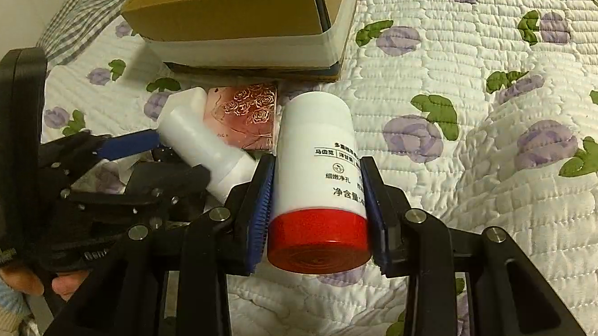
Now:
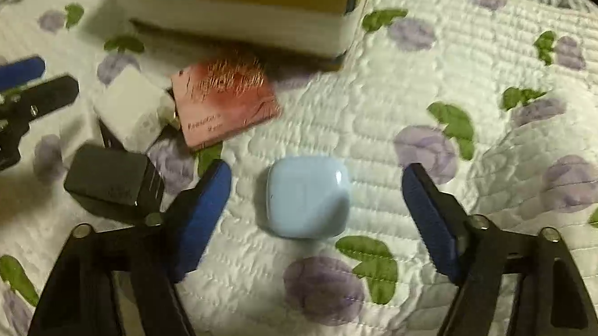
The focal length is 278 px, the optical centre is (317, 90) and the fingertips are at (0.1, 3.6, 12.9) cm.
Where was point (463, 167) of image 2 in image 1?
[448, 147]
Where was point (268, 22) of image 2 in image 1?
[268, 50]
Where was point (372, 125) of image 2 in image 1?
[364, 121]
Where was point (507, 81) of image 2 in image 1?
[492, 66]
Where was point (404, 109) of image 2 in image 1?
[391, 103]
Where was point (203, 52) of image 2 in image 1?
[226, 81]
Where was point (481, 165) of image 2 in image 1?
[465, 143]
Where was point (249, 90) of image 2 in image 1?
[264, 107]
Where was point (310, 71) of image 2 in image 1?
[313, 84]
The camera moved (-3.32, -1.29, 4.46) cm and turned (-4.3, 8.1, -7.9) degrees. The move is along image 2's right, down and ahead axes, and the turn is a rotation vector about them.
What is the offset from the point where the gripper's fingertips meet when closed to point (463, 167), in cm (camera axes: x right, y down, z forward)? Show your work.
Match in image 1: (448, 147)
Lens distortion: too large to triangulate
Depth by eye: about 16.8 cm
Right of the camera: about 10.1 cm
Down from the camera: about 5.3 cm
From the fingertips = (right, down, depth) - fingertips = (10.1, 5.3, 16.8) - (0.1, 3.6, 12.9) = (10.0, 1.7, 3.9) cm
Would the fingertips close on that exact spot? no
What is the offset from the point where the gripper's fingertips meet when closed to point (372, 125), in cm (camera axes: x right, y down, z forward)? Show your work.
Match in image 1: (364, 121)
Lens distortion: small
With the camera's turn undone = (364, 121) rotated by (4.3, -8.1, 7.9) degrees = (321, 103)
Shift in x = 321 - 372 = -51 px
Pixels from centre = 321 - 317 = 4 px
Depth = (focal length * move right - pixels from centre * move ahead) / shift = (278 * (-3.32) - 4 * 4.46) / (-51) = (-922.96 - 17.84) / (-51) = -940.8 / (-51) = 18.4 cm
Right of the camera = (x - centre x) * depth / focal length = (372 - 317) * 18.4 / 278 = 3.6 cm
Down from the camera = (y - centre y) * depth / focal length = (125 - 90) * 18.4 / 278 = 2.3 cm
From the fingertips = (right, down, depth) - fingertips = (3.6, 2.3, 18.4) - (0.1, 3.6, 12.9) = (3.5, -1.3, 5.5) cm
Would the fingertips close on that exact spot? no
